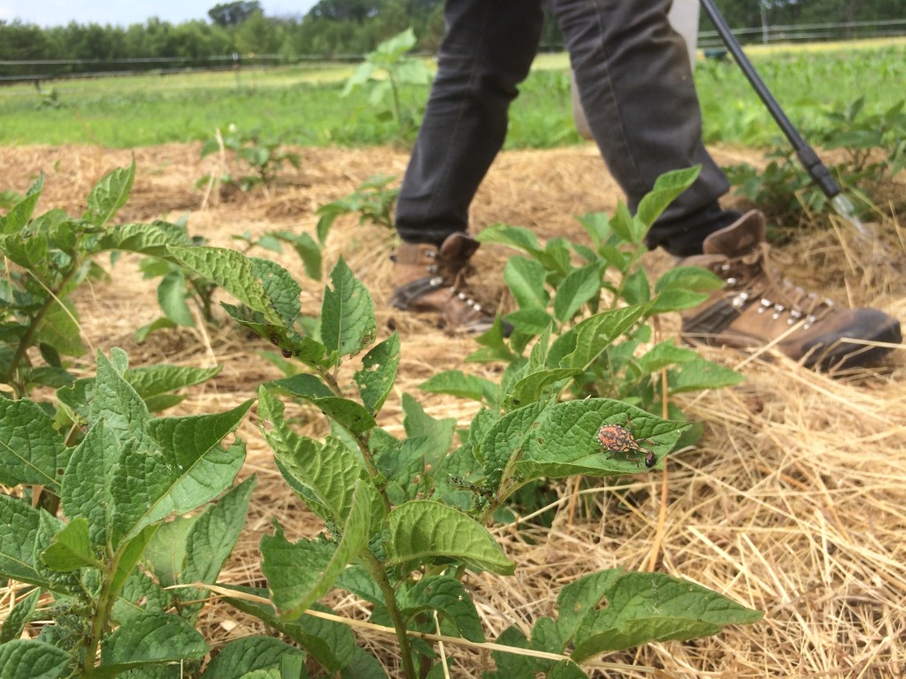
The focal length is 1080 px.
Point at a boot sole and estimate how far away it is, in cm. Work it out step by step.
Pixel: (817, 354)
Opposite edges: (683, 341), (901, 343)
Apparent size = sqrt((901 - 683)^2 + (343 - 341)^2) = 218 px
Actual size: about 25.2 cm
Distance = focal length * actual size / apparent size = 1080 * 25.2 / 218 = 124.8 cm
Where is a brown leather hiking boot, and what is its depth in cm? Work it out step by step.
Pixel: (777, 308)
Opposite edges: (680, 263), (879, 354)
Apparent size = sqrt((879 - 680)^2 + (354 - 263)^2) = 219 px
Actual size: about 26.8 cm
Distance = focal length * actual size / apparent size = 1080 * 26.8 / 219 = 132.2 cm
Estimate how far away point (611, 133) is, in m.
1.323
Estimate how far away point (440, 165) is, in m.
1.526
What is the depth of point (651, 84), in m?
1.290
